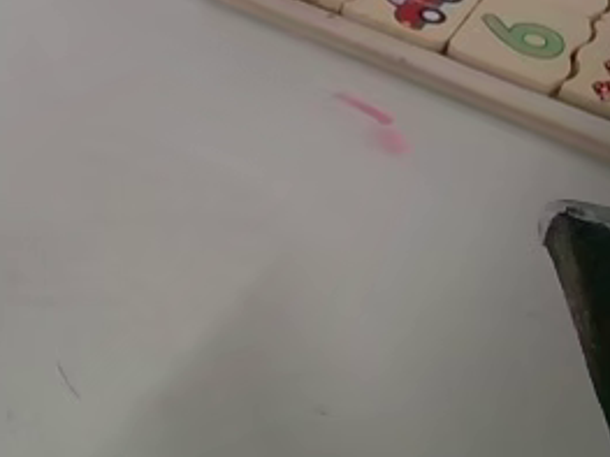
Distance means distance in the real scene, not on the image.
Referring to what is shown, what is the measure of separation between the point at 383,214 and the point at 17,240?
0.07 metres

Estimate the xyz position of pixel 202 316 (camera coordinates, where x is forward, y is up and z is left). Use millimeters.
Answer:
(167, -16, 19)

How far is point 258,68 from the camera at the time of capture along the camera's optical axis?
8.73 inches

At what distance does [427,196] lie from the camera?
0.20m

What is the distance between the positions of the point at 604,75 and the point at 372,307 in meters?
0.10

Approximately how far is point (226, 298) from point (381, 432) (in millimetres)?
36

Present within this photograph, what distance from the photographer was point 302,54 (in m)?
0.23

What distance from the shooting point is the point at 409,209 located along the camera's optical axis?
0.20m

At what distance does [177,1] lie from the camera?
236mm

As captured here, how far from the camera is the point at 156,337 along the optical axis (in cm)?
16.2

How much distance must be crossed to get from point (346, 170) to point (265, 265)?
1.37 inches

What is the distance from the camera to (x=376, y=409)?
16.0 centimetres

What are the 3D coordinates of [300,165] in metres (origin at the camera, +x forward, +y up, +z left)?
(0.200, 0.014, 0.001)

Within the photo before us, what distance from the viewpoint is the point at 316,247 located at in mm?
184

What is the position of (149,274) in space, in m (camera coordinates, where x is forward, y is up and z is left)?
(0.171, -0.009, 0.029)

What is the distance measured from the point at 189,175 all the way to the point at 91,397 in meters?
0.06

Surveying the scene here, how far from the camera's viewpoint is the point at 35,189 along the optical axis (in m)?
0.18
